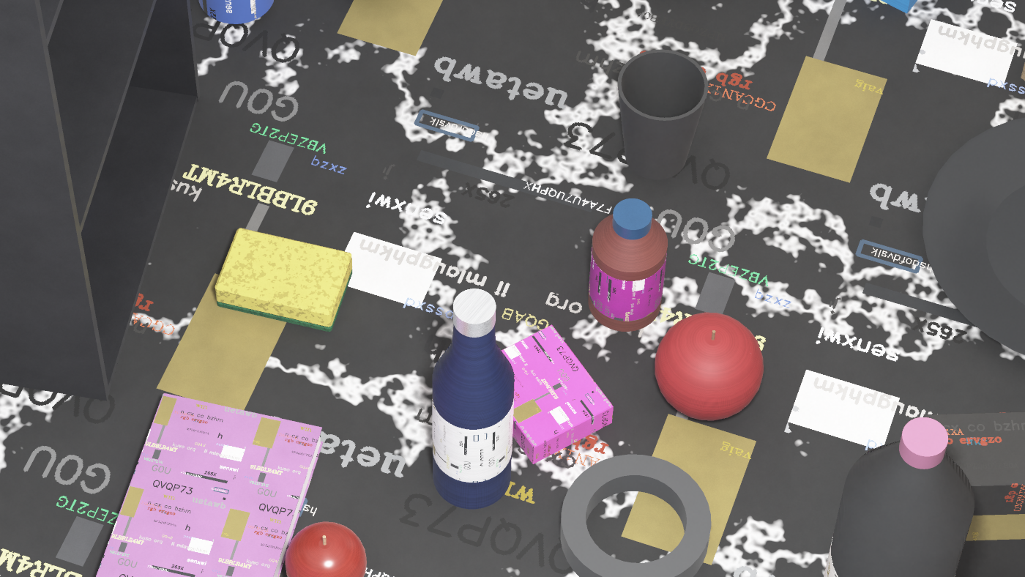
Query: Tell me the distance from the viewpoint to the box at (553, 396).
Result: 222 centimetres
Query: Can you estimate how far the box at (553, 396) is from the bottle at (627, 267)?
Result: 11 centimetres
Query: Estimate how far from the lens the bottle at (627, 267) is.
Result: 221 centimetres
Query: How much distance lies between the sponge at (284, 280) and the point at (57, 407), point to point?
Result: 20 centimetres
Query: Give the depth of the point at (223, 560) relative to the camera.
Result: 213 centimetres
